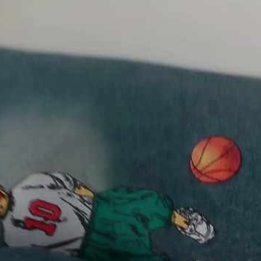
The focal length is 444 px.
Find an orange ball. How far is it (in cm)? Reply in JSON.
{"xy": [216, 159], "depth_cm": 24.5}
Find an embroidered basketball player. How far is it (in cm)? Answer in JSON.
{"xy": [93, 229], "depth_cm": 26.9}
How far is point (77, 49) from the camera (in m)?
0.322
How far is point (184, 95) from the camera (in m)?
0.266
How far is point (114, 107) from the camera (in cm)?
28.8
